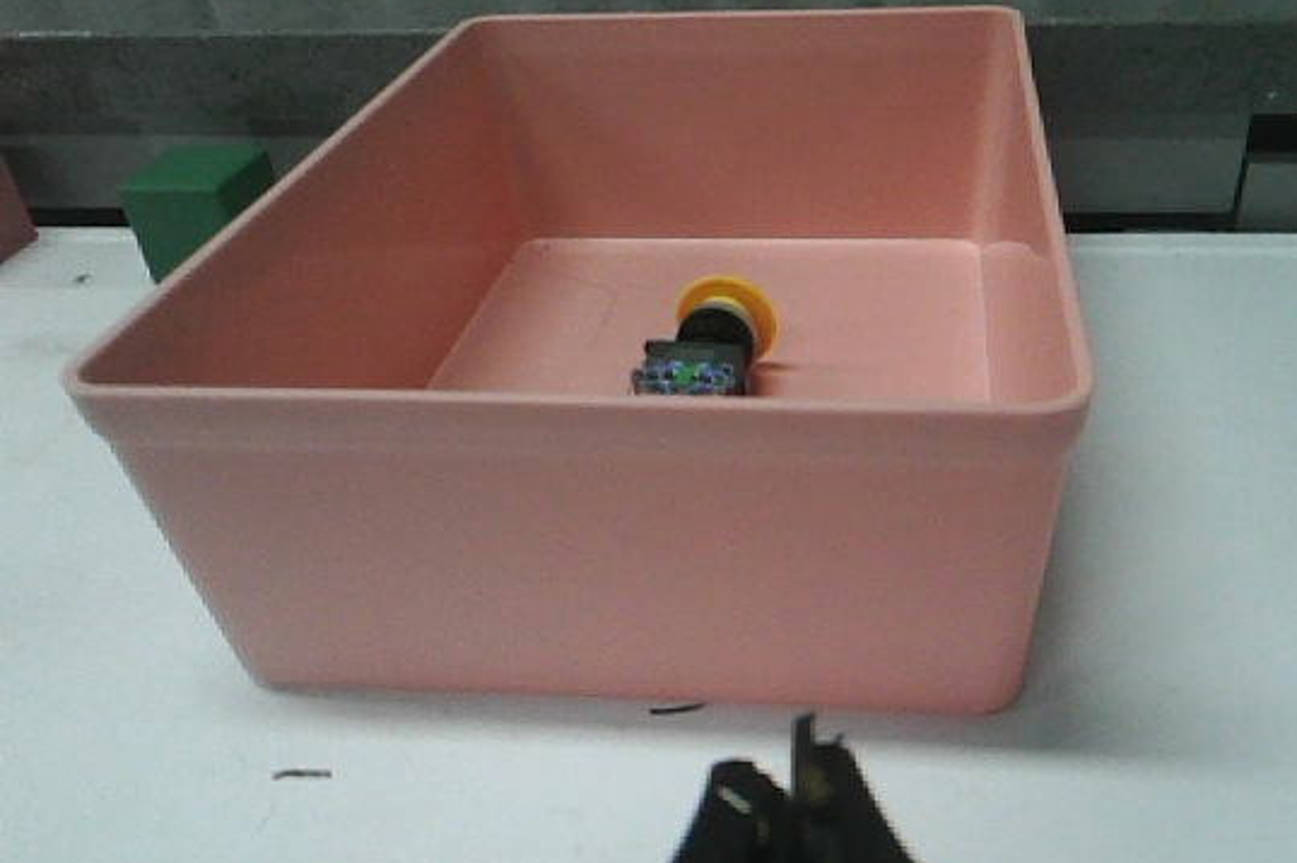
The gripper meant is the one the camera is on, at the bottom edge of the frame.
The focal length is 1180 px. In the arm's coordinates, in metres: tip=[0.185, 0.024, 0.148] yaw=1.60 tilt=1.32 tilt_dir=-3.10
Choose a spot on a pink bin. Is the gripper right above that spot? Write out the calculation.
Pink bin: pixel (389, 442)
Going straight down, the gripper lands: below the image
Offset right in the image ≈ -0.092 m
Offset up in the image ≈ 0.159 m
Image right, in the arm's axes = (cos(yaw), sin(yaw)) = (cos(1.60), sin(1.60)) = (-0.029, 1.000)
Image up, in the arm's axes = (-sin(yaw), cos(yaw)) = (-1.000, -0.029)
Move = offset right × image right + offset up × image up = -0.092 × (-0.029, 1.000) + 0.159 × (-1.000, -0.029) = (-0.156, -0.097) m
Target = tip + move = (0.185, 0.024) + (-0.156, -0.097) = (0.029, -0.073) m
Length of the move = √((-0.156)² + (-0.097)²) = 0.184 m
Lined up (within 0.02 m)? 0.184 ≥ 0.02, so no
